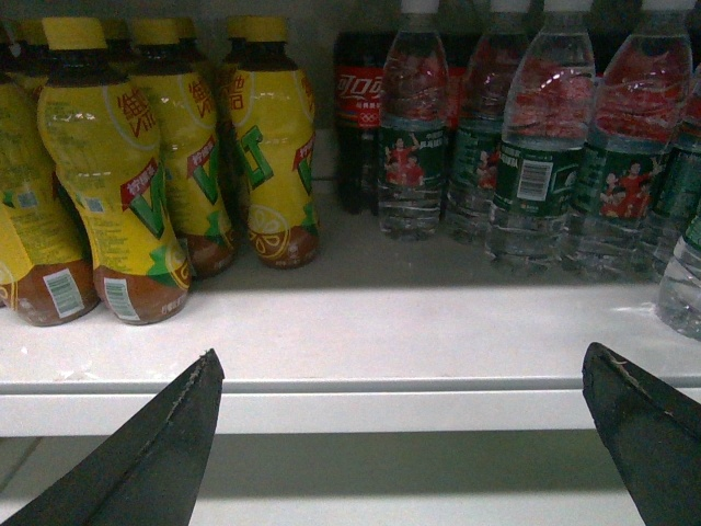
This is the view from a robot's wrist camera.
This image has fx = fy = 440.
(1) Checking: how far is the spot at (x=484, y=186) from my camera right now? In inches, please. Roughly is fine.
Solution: 16 in
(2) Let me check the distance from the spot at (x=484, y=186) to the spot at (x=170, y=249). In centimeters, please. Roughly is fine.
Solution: 28 cm
